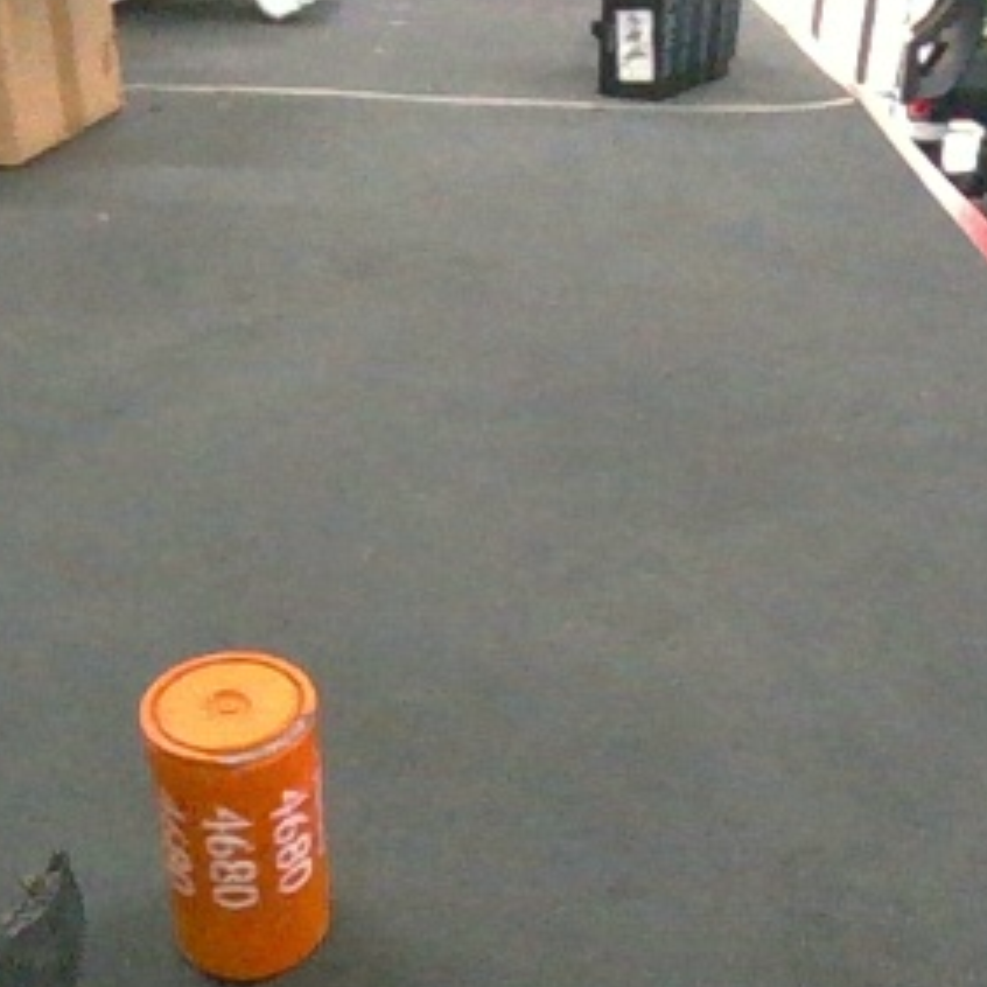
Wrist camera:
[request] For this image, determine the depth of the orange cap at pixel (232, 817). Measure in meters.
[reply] Measured from the camera, the orange cap at pixel (232, 817) is 0.357 m away.
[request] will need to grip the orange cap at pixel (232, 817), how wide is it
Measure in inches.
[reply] The true width of the orange cap at pixel (232, 817) is 1.7 in.
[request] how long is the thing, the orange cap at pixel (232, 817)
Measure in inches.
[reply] Measured along its longest side, the orange cap at pixel (232, 817) is about 3.6 in.
